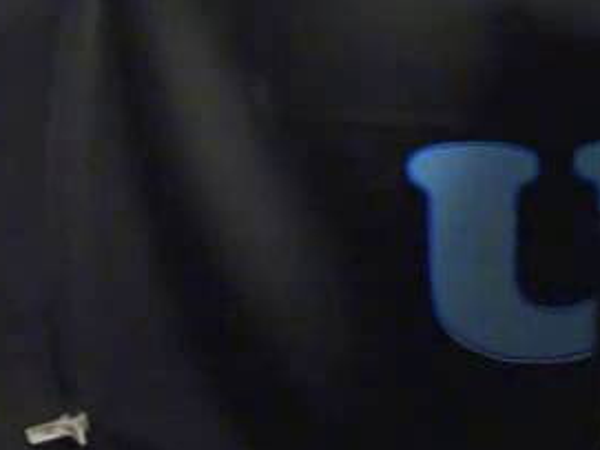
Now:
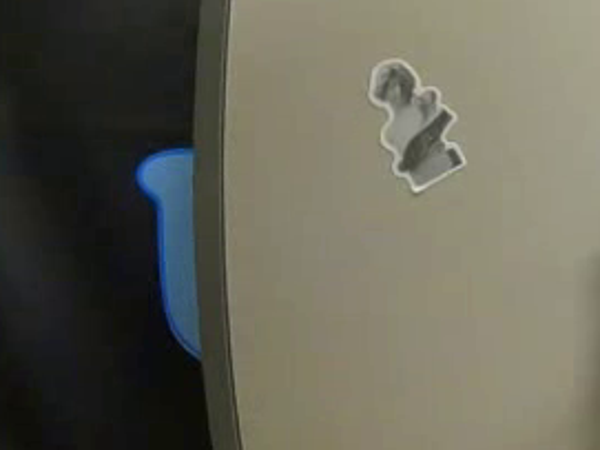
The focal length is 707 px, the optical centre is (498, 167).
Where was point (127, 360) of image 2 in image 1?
[390, 350]
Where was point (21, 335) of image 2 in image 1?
[277, 329]
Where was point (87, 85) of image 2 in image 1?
[351, 83]
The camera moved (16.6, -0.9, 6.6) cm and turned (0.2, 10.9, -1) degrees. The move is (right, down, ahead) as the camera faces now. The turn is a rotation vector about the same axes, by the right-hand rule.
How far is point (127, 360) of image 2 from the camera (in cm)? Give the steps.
In image 1: (390, 350)
Lens distortion: too large to triangulate
Depth ≈ 81.2 cm
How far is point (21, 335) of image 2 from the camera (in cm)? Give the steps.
In image 1: (277, 329)
Lens distortion: too large to triangulate
Depth ≈ 76.5 cm
